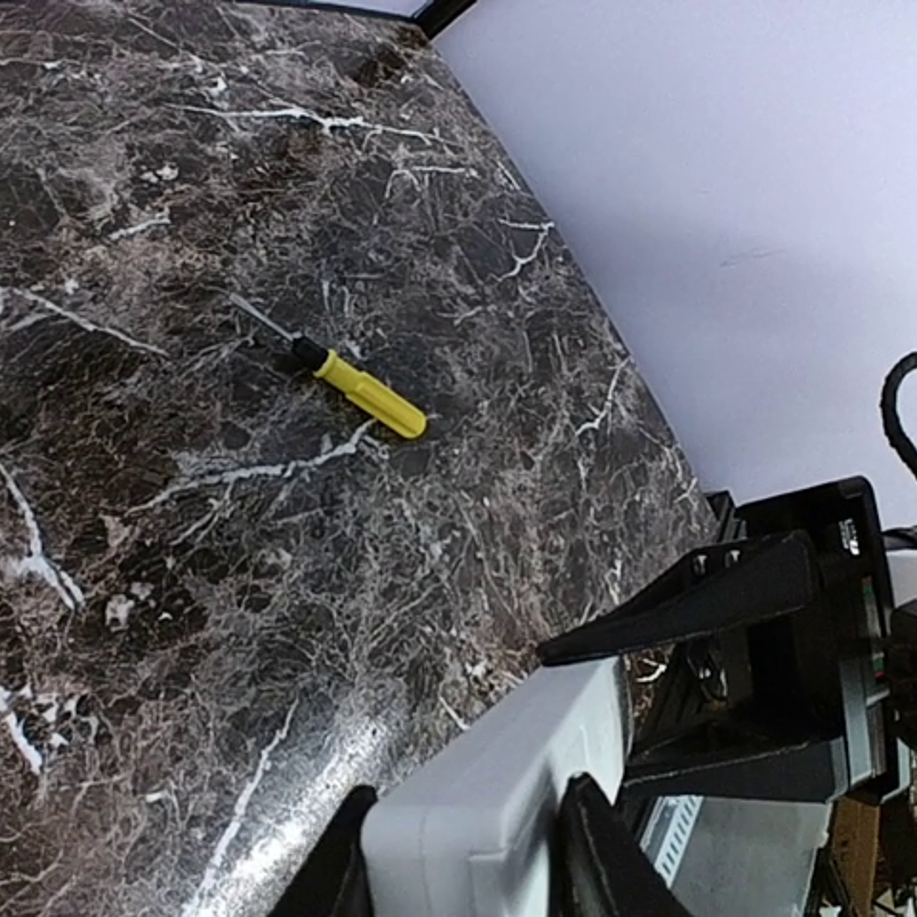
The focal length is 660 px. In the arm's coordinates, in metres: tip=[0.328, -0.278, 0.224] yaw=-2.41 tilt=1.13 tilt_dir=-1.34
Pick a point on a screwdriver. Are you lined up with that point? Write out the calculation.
Screwdriver: at (365, 390)
Going straight down, the gripper lands at: (472, 808)
Gap right in the picture ≈ 0.109 m, ignoring height (the point only appears left of the landing spot because of the viewpoint)
Gap up in the picture ≈ 0.225 m
Picture right, in the arm's axes = (cos(yaw), sin(yaw)) = (cos(-2.41), sin(-2.41)) = (-0.744, -0.668)
Picture up, in the arm's axes = (-sin(yaw), cos(yaw)) = (0.668, -0.744)
Move = gap right × picture right + gap up × picture up = 0.109 × (-0.744, -0.668) + 0.225 × (0.668, -0.744) = (0.069, -0.240) m
Target = tip + move = (0.328, -0.278) + (0.069, -0.240) = (0.397, -0.518) m
Length of the move = √(0.069² + (-0.240)²) = 0.250 m
Lined up (within 0.02 m)? 0.250 ≥ 0.02, so no
